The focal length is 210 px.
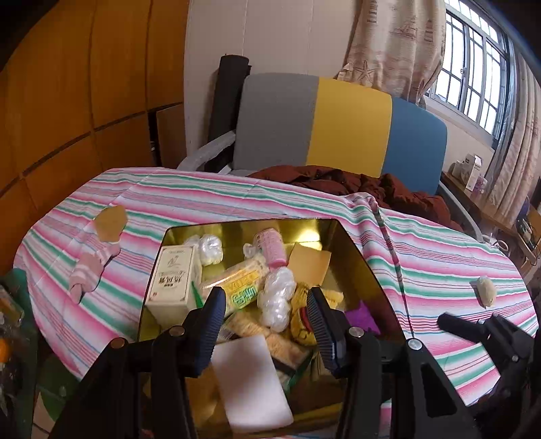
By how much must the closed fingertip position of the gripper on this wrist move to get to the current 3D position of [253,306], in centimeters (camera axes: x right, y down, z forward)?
(-1.5, 5.8, 13.0)

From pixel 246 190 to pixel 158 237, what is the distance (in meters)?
0.233

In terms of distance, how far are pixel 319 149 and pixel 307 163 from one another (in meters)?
0.097

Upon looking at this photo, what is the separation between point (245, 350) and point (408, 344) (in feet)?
0.491

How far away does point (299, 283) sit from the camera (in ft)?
0.785

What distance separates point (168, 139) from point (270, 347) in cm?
134.2

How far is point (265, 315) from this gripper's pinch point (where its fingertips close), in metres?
0.102

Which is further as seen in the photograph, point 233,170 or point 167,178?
point 233,170

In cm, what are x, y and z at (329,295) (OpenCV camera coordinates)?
(6.9, 6.4, 21.1)

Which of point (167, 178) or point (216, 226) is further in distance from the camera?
point (167, 178)

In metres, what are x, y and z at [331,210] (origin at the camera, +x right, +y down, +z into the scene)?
(0.148, -0.057, 0.451)

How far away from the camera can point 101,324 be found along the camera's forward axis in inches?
8.16

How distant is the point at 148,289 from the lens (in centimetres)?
20.8

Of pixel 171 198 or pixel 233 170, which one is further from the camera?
pixel 233 170

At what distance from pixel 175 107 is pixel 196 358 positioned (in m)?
1.475

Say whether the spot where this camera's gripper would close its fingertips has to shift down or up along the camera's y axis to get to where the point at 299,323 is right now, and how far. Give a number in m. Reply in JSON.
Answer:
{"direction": "down", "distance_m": 0.055}

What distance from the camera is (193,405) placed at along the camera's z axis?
13.2cm

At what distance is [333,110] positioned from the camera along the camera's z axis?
82.0cm

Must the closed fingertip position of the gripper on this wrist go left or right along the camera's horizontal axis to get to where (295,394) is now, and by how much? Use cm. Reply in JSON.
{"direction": "right", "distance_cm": 3.2}

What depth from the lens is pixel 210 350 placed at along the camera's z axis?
0.266ft

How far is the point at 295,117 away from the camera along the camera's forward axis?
34.54 inches

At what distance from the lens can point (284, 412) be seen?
0.138m

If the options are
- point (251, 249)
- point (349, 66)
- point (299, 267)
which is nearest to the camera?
point (299, 267)

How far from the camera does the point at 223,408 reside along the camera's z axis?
15.8cm

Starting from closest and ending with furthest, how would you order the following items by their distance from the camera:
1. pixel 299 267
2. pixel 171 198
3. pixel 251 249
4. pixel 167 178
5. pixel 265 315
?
pixel 265 315 → pixel 299 267 → pixel 251 249 → pixel 171 198 → pixel 167 178

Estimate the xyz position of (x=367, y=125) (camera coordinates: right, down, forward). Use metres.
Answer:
(0.485, -0.528, 0.807)

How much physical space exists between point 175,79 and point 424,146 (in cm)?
152.8
